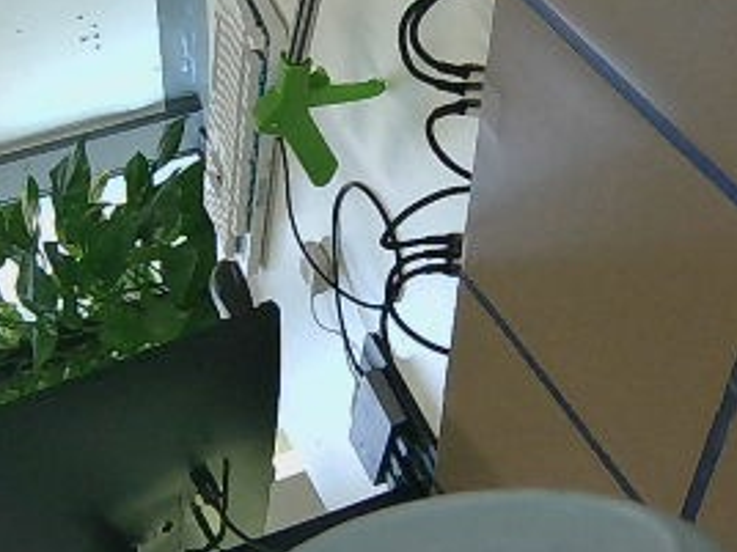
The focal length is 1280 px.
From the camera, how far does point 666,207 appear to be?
626mm

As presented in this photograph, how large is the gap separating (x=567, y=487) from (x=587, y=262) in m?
0.181

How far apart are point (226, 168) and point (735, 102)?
979mm

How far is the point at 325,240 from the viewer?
1308 millimetres

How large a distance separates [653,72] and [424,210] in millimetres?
402

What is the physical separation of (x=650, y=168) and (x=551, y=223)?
0.114 metres

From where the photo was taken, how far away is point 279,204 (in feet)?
4.701

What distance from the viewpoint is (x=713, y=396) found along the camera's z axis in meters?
0.645

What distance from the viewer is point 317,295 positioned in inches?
54.29

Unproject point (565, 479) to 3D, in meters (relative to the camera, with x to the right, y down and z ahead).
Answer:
(0.125, 0.129, 0.828)

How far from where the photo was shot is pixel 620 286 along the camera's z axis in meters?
0.690

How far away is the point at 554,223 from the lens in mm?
734

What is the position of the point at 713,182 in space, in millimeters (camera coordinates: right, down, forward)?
(159, -43, 589)

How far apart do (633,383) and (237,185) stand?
2.651ft

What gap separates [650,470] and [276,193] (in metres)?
0.772

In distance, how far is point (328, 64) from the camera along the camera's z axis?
1166mm

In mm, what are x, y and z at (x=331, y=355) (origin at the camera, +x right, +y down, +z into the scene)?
(-40, 86, 1397)

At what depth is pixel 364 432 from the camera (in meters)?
1.314
